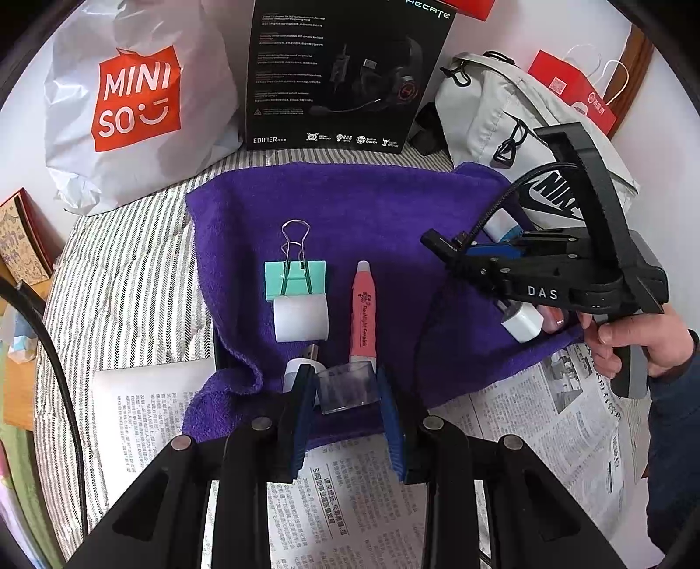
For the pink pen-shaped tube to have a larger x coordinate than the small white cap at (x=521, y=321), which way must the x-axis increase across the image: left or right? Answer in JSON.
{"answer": "left"}
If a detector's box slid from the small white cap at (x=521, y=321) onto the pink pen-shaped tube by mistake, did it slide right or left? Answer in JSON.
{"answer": "left"}
